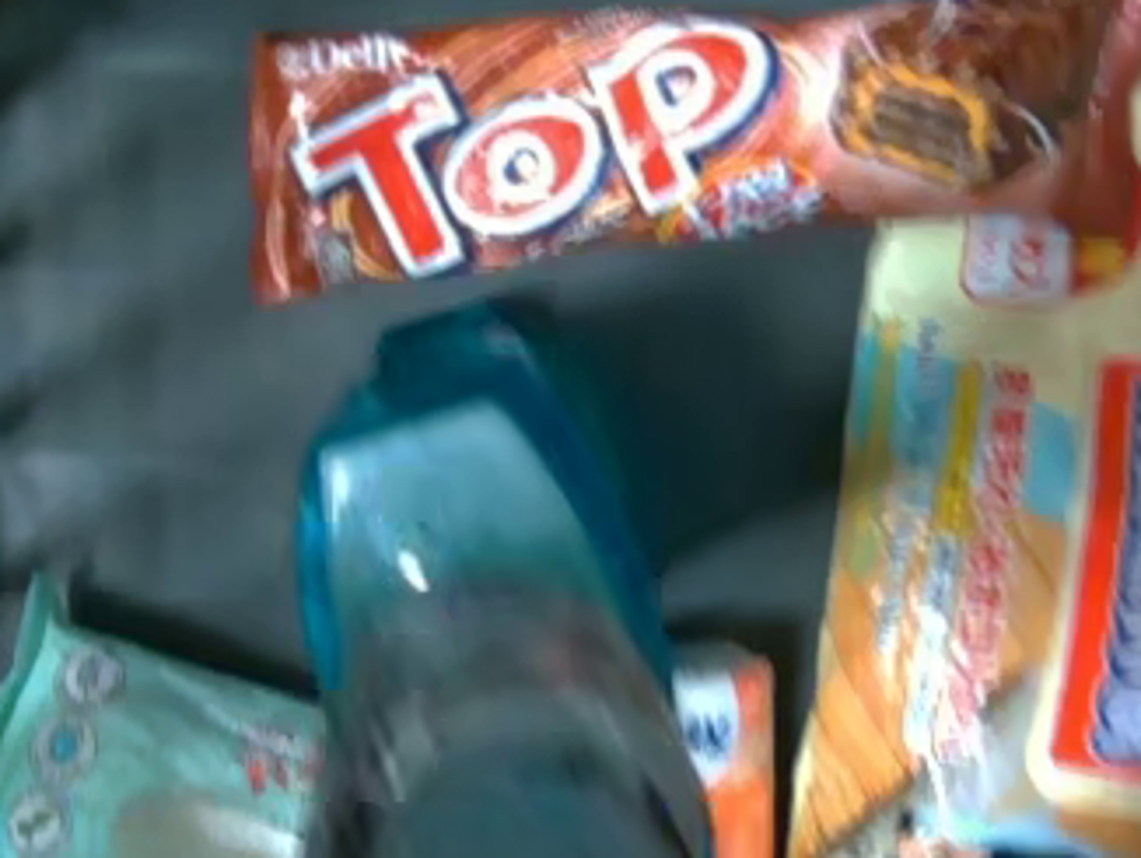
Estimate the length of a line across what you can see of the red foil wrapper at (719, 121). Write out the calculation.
True span ≈ 16.8 cm
Endpoints: (254, 156), (1127, 91)
Span in pixels = √((1127 − 254)² + (156 − 91)²) = 875 px
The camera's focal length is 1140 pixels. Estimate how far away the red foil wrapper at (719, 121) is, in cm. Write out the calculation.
Distance = focal length × true span / span in pixels = 1140 × 16.8 / 875 = 21.9 cm
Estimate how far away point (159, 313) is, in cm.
24.4
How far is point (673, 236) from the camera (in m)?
0.229
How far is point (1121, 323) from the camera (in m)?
0.225
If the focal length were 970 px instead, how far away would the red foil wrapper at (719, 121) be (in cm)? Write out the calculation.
Distance = focal length × true span / span in pixels = 970 × 16.8 / 875 = 18.6 cm
